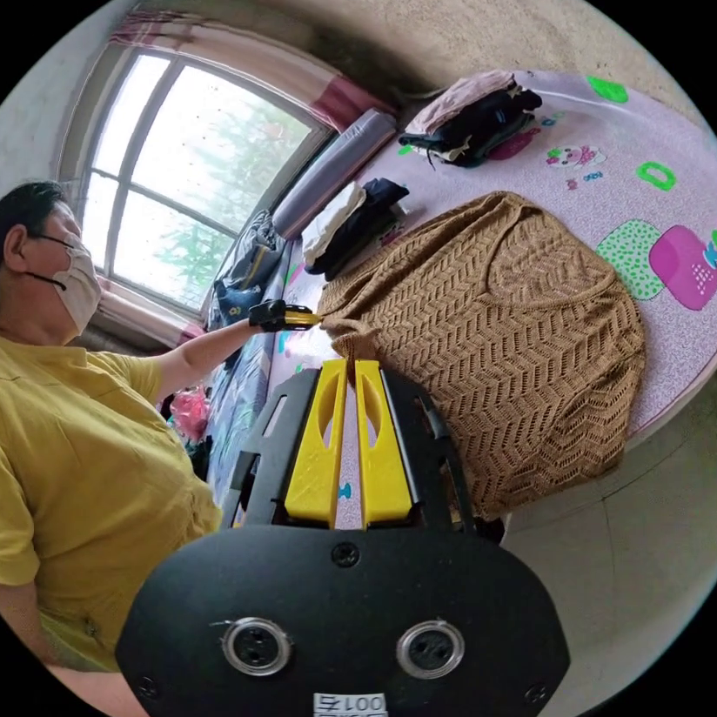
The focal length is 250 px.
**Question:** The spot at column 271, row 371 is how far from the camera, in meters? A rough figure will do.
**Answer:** 1.01 meters.

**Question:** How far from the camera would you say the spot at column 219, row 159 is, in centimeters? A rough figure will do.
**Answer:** 151 centimeters.

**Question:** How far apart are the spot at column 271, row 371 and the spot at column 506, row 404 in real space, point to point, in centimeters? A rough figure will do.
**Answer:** 91 centimeters.

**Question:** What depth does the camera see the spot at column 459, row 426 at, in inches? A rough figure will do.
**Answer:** 14 inches.

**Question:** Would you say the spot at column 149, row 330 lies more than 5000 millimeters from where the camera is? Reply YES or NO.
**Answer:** NO.

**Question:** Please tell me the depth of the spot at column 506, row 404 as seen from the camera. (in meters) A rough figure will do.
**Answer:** 0.31 meters.

